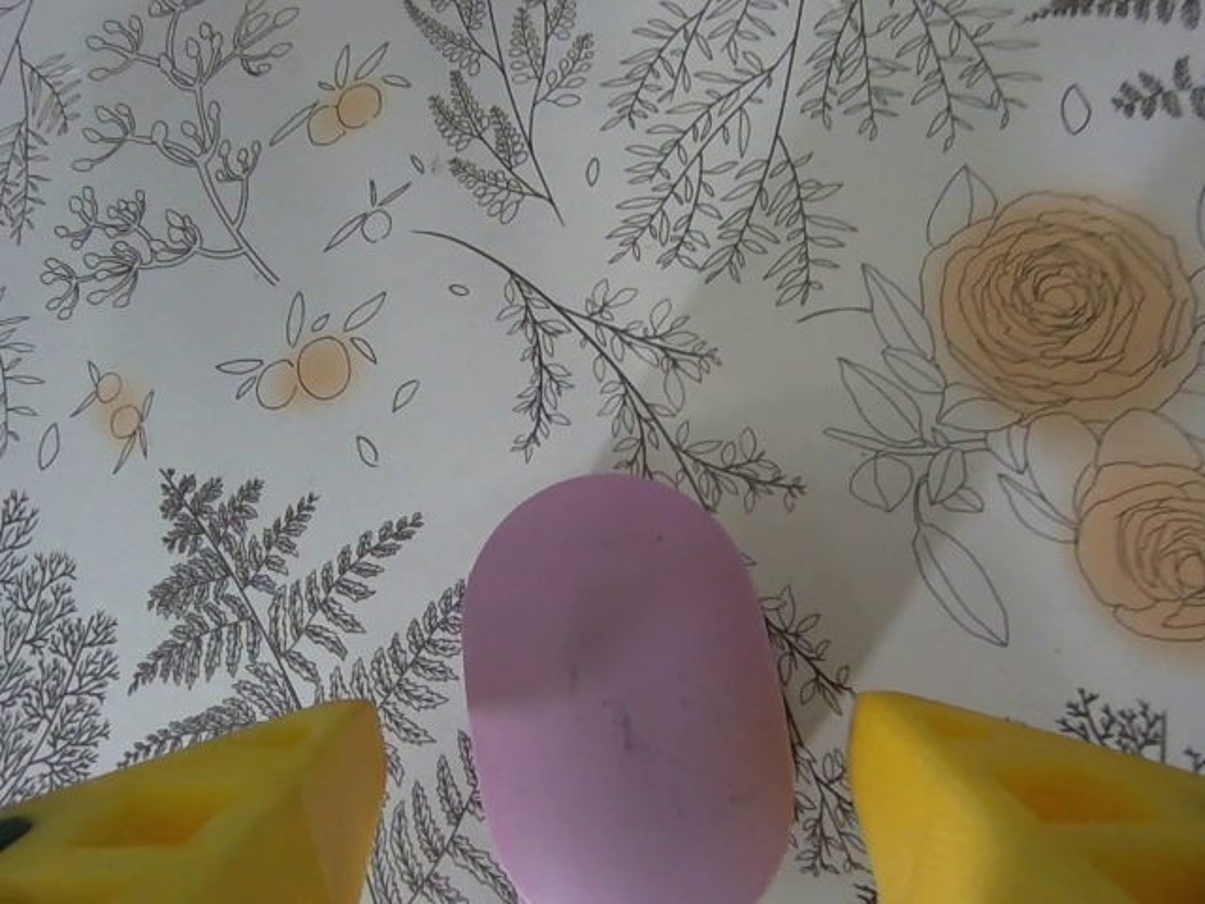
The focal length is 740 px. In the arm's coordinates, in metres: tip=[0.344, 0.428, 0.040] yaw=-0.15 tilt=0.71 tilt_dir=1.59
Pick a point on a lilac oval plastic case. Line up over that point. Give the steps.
Lilac oval plastic case: at (622, 699)
Where the gripper would land: (617, 731)
Error right in the picture ≈ 0.002 m
Error up in the picture ≈ 0.004 m
Picture right, in the arm's axes = (cos(yaw), sin(yaw)) = (cos(-0.15), sin(-0.15)) = (0.989, -0.149)
Picture up, in the arm's axes = (-sin(yaw), cos(yaw)) = (0.149, 0.989)
Move = error right * picture right + error up * picture up = 0.002 * (0.989, -0.149) + 0.004 * (0.149, 0.989) = (0.003, 0.004) m
New position = tip + move = (0.344, 0.428) + (0.003, 0.004) = (0.347, 0.432) m
Length of the move = sqrt(0.003^2 + 0.004^2) = 0.005 m
Lined up before the move (within 0.02 m)? 0.005 < 0.02, so yes
